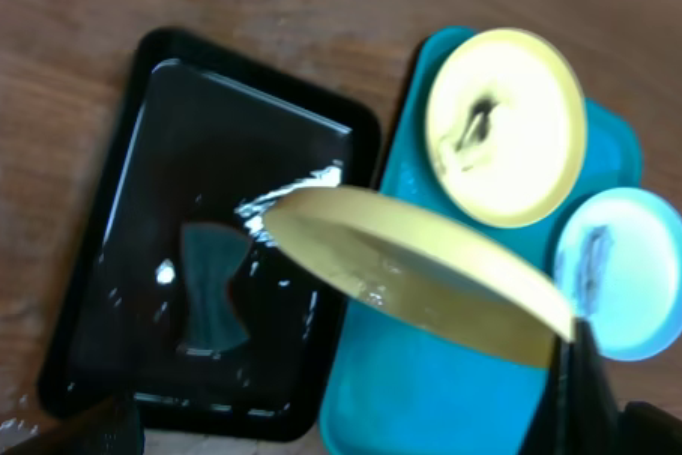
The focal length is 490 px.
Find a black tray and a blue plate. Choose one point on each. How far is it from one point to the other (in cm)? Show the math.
Black tray: pixel (232, 129), depth ≈ 38.0 cm
Blue plate: pixel (428, 406), depth ≈ 45.7 cm
Gap across the image ≈ 29.0 cm
Depth gap = 45.7 - 38.0 = 7.7 cm
Total distance = √(gap across the image² + depth gap²) = √(29.0² + 7.7²) = 30.0 cm
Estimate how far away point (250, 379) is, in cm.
38.7
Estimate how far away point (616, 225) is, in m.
0.550
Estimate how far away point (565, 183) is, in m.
0.504
